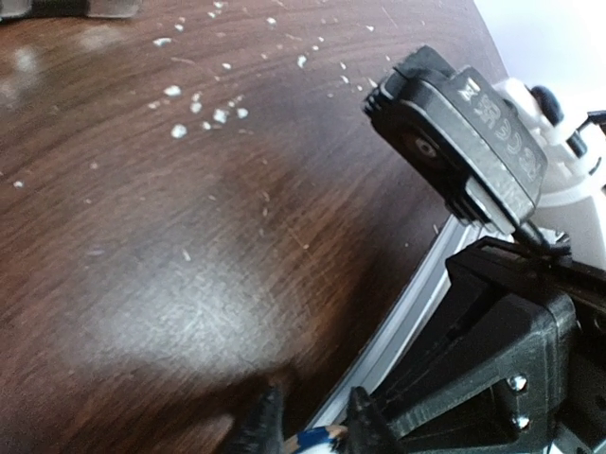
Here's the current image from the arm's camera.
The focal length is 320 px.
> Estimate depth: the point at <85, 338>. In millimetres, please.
63 millimeters.
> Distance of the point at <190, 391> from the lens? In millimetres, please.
79 millimeters.
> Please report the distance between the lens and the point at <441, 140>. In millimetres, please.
66 millimeters.
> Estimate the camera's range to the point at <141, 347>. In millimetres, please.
72 millimeters.
